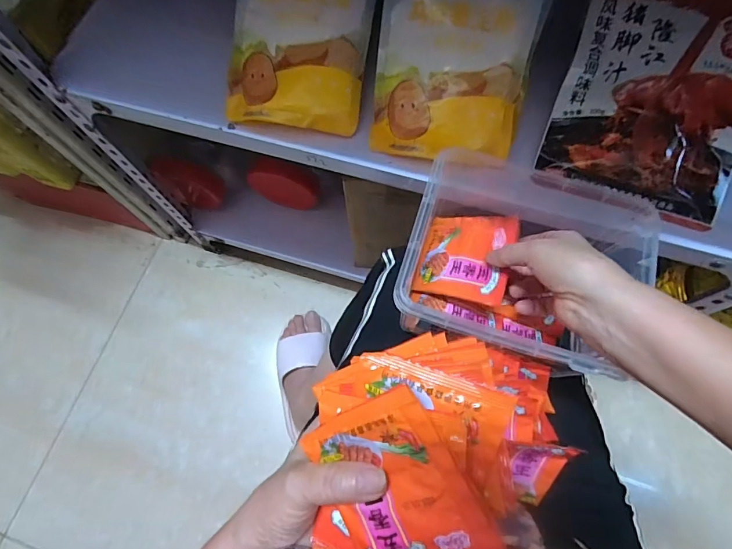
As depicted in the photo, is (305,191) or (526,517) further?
(305,191)

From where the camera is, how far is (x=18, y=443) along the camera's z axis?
2.654ft

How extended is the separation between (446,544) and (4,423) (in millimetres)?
975

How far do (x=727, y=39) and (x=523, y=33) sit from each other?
0.595 ft

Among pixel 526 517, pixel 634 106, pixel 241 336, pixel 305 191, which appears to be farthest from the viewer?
pixel 241 336

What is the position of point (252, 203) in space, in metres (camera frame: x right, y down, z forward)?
(-0.213, -0.132, 0.787)

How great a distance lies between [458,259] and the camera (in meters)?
0.41

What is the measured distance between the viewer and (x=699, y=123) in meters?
0.39

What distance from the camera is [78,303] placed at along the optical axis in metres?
0.88

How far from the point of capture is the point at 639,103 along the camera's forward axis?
1.268 ft

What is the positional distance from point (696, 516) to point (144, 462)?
98.8cm

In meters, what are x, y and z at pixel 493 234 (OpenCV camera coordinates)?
(0.123, -0.039, 0.408)

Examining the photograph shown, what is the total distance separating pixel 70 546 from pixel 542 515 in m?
0.83

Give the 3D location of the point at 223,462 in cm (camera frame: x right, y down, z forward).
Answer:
(-26.7, 35.4, 79.0)

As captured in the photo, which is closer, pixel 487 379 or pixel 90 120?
pixel 487 379

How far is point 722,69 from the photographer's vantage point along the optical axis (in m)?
0.38

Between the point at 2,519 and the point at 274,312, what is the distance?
0.60 m

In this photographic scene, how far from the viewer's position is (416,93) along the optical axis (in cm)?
39.3

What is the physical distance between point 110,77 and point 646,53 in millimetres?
615

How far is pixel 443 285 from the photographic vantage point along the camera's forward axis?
407 mm

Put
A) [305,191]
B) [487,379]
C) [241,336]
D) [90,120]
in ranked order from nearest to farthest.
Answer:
[487,379] < [90,120] < [305,191] < [241,336]

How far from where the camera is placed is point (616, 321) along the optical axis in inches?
11.18

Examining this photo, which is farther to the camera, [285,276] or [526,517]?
[285,276]
